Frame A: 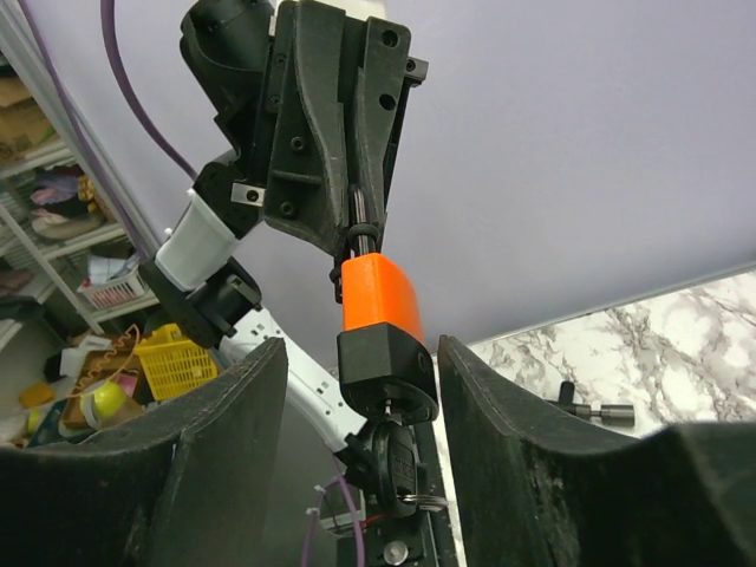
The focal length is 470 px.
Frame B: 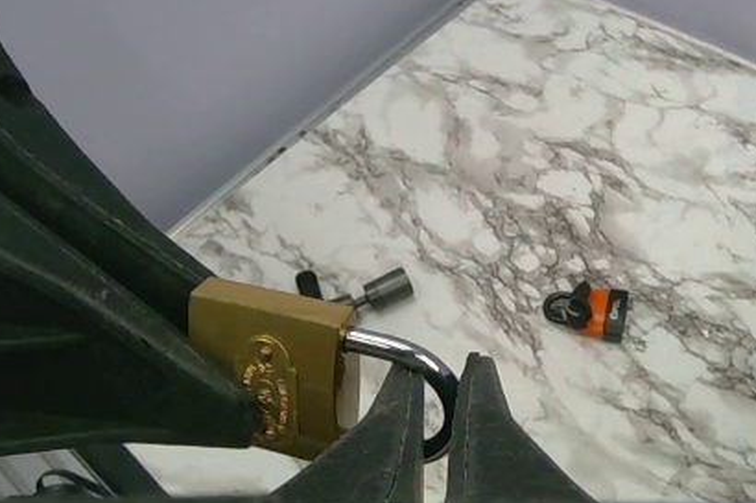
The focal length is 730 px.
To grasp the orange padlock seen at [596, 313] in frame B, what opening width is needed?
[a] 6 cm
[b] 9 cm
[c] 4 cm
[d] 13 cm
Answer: [c]
